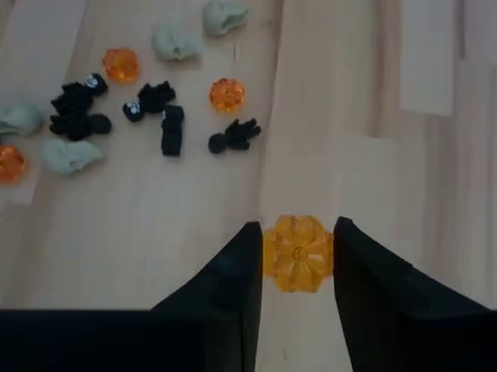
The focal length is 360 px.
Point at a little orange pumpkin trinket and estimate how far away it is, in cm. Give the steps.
Pixel: (297, 241)
Endpoints: (298, 216), (298, 290)
Apparent size = 290 - 216 = 74 px
True size ≈ 2.1 cm
Depth = focal length · true size / apparent size = 360 · 2.1 / 74 = 10.2 cm
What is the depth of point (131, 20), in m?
0.247
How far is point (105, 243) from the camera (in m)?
0.214
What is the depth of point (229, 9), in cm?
24.4
